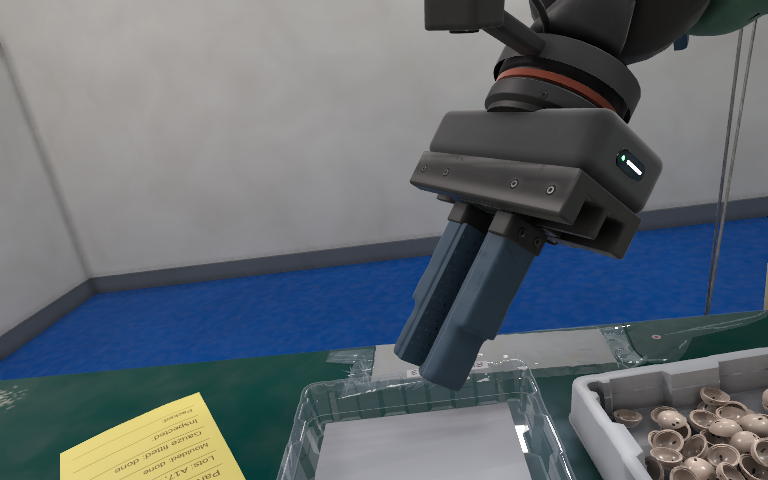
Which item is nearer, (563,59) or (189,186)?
(563,59)

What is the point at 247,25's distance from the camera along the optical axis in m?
2.400

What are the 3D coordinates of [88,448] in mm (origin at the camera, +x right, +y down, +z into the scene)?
(-222, 156, 383)

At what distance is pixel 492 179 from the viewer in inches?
9.08

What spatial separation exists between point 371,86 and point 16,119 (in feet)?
5.911

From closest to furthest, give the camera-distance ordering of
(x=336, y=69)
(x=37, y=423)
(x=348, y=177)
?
(x=37, y=423)
(x=336, y=69)
(x=348, y=177)

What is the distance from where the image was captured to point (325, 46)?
94.50 inches

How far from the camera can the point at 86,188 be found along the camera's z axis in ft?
9.056

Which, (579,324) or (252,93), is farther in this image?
(252,93)

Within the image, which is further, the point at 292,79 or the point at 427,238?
the point at 427,238

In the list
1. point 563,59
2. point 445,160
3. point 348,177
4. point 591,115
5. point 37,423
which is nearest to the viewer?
point 591,115

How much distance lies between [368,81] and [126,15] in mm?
1195

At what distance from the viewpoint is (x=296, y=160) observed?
8.530ft

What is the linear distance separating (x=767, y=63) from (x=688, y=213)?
28.43 inches

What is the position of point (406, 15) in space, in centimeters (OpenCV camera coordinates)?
(10.2, -102.0, 232.3)

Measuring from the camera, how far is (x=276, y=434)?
14.45 inches

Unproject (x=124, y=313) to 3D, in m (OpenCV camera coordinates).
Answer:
(-1.330, 0.377, 2.620)

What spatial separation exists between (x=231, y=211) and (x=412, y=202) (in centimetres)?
96.7

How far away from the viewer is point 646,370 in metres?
0.324

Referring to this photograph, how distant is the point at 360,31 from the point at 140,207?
1.500 metres

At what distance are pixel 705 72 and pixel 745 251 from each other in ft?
2.670

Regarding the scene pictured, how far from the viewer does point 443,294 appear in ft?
0.835

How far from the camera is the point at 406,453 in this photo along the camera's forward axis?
1.055 ft
